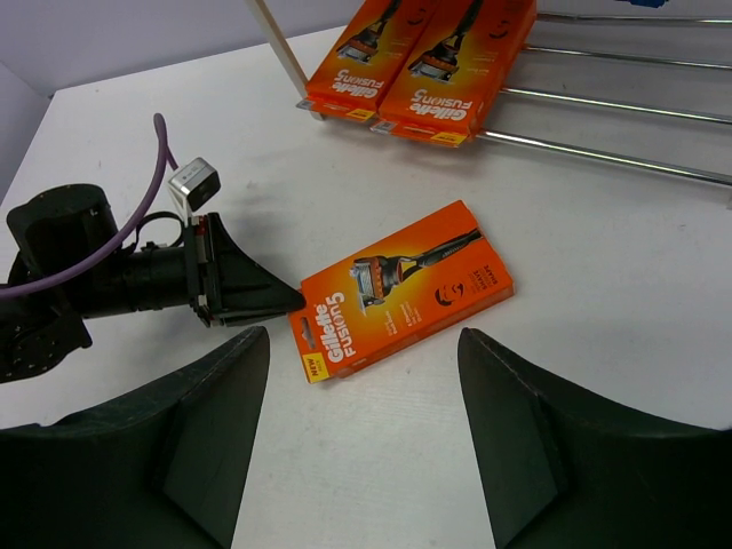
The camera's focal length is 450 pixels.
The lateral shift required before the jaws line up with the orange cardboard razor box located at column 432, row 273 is 64 millimeters right.
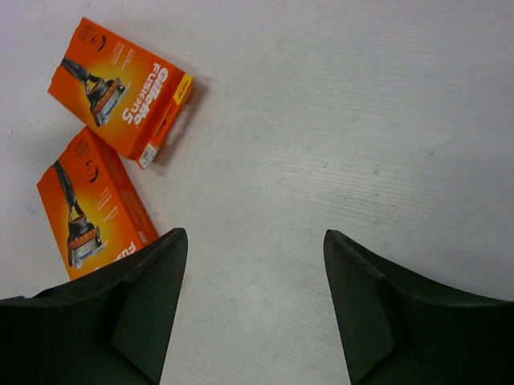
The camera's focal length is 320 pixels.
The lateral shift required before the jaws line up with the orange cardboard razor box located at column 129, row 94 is 121 millimeters left.
